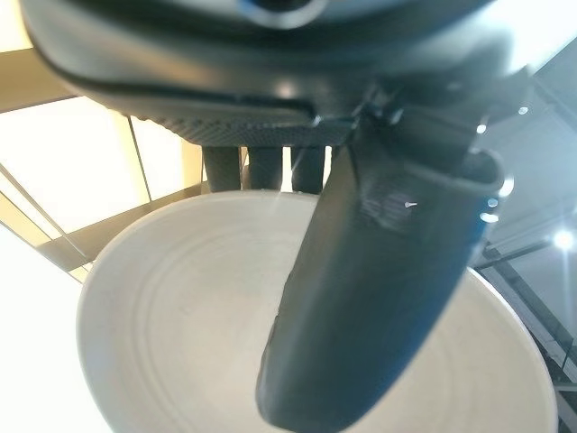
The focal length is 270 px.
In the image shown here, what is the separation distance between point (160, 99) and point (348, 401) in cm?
8.2

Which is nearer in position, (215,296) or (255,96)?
(255,96)

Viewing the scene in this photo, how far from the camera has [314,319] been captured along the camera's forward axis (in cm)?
6.2

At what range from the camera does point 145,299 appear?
123 millimetres

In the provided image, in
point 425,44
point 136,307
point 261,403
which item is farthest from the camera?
point 136,307

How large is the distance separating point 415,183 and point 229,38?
0.129 feet

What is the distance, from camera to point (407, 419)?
0.120 meters

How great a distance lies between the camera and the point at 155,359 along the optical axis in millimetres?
139

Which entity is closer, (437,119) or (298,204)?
(437,119)

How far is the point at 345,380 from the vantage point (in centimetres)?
6.7

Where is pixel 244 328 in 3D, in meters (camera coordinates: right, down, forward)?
(-0.027, 0.049, 0.134)

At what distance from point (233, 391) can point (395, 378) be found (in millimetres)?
105

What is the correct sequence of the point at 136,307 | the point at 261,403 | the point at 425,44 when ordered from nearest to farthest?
the point at 425,44
the point at 261,403
the point at 136,307

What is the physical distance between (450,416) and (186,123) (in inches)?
5.35

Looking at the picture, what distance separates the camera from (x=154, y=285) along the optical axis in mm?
120

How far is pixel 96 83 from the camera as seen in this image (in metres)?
0.054

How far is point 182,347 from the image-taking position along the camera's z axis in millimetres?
140

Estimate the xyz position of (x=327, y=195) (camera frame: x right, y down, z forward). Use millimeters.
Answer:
(6, -7, 61)

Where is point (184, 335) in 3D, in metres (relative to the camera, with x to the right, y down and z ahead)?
(-0.058, 0.053, 0.138)

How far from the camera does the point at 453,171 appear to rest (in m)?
0.048

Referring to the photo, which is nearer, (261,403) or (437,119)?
(437,119)

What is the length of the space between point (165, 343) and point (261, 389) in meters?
0.080

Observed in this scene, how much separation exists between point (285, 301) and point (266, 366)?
22mm
